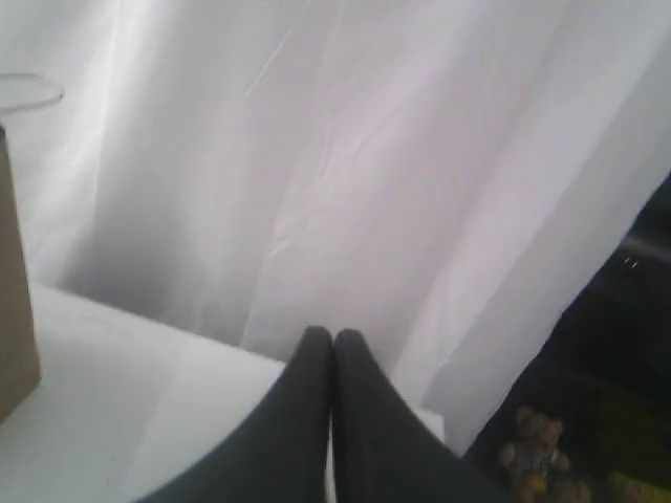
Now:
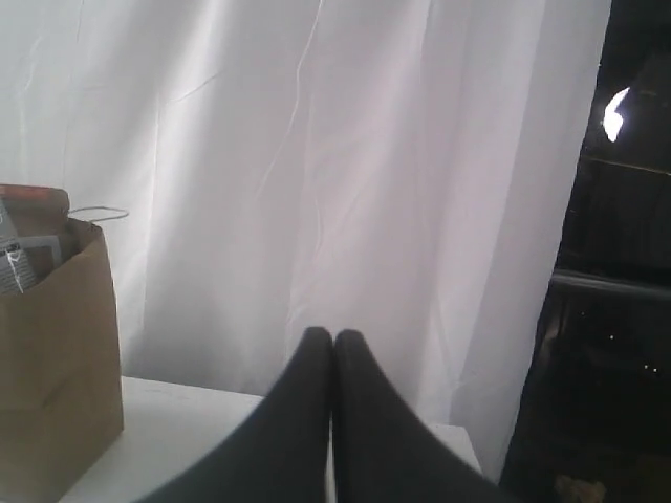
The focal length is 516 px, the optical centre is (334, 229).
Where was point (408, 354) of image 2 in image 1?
[398, 318]
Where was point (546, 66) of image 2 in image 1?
out of view
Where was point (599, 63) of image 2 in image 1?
out of view
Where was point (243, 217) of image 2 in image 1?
[228, 121]
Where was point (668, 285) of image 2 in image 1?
out of view
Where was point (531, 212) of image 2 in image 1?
[602, 197]
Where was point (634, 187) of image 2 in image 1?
out of view
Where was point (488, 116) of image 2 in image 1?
[592, 56]
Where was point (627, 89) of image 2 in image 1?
out of view
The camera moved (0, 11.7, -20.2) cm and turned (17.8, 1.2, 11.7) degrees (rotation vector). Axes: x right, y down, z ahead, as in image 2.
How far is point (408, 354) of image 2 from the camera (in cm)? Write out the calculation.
In image 1: (398, 318)
Lens distortion: small
Corrected for the turn = (398, 318) rotated by (-17.8, -1.2, -11.7) degrees = (429, 481)
Parallax in y = 481 - 354 = 127 px
Pixels from centre = 481 - 229 = 252 px
Depth = (focal length * move down - pixels from centre * move ahead) / parallax = (516 * 11.7 - 252 * (-20.2)) / 127 = (6037.2 - (-5090.4)) / 127 = 11127.6 / 127 = 87.6 cm
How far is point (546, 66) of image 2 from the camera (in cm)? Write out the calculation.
In image 1: out of view, so can't triangulate
Depth by eye: about 76.9 cm
